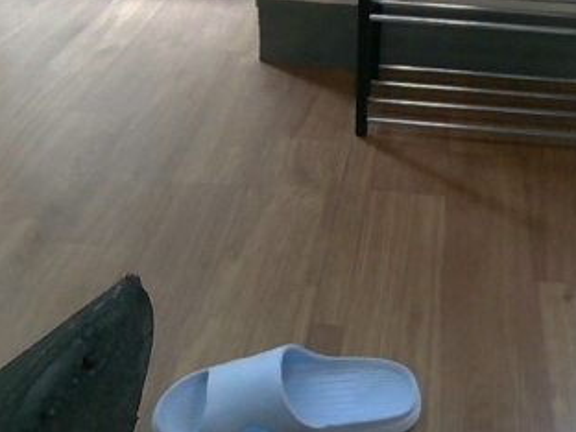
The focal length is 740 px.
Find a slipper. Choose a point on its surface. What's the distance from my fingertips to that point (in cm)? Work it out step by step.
Where the fingertips would meet: at (440, 302), depth ~ 10.2 cm
Slipper: at (290, 399), depth ~ 65.9 cm
Forward = object depth - fingertip depth = 65.9 - 10.2 = 55.7 cm
Right of the fingertips ~ -8.6 cm
Down from the fingertips ~ 20.5 cm
Straight-line distance = sqrt(forward**2 + right**2 + down**2) = sqrt(55.7**2 + (-8.6)**2 + 20.5**2) = 60.0 cm
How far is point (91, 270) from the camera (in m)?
0.830
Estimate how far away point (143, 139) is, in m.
1.072
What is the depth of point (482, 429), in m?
0.674
